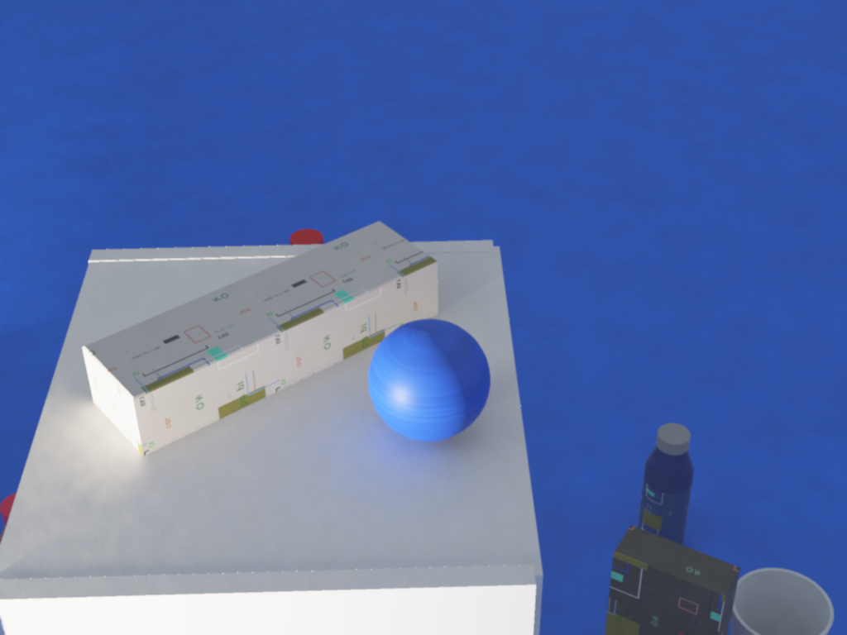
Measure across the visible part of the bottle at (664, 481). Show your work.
Physical size: about 4.3 cm
Edges: (644, 479), (690, 485)
Size in the image = sqrt((690 - 644)^2 + (485 - 479)^2) = 46 px
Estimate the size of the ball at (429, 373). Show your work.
Physical size: about 5.5 cm
Edges: (429, 319), (429, 441)
Size in the image = 441 - 319 = 122 px
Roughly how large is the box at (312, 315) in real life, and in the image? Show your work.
Physical size: about 18.3 cm
Edges: (99, 407), (437, 263)
Size in the image = sqrt((437 - 99)^2 + (407 - 263)^2) = 367 px
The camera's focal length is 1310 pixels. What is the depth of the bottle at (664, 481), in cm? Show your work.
Distance = focal length * physical size / size in the image = 1310 * 4.3 / 46 = 122.5 cm
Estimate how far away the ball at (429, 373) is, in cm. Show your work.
Distance = focal length * physical size / size in the image = 1310 * 5.5 / 122 = 59.1 cm
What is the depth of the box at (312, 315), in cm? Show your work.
Distance = focal length * physical size / size in the image = 1310 * 18.3 / 367 = 65.3 cm
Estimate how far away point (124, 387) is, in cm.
59.6
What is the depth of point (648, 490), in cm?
123.7
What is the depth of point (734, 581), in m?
1.02
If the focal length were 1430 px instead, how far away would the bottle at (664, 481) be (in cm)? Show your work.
Distance = focal length * physical size / size in the image = 1430 * 4.3 / 46 = 133.7 cm
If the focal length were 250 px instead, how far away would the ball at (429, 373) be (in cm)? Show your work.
Distance = focal length * physical size / size in the image = 250 * 5.5 / 122 = 11.3 cm
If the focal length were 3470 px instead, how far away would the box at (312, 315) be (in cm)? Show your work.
Distance = focal length * physical size / size in the image = 3470 * 18.3 / 367 = 173.0 cm
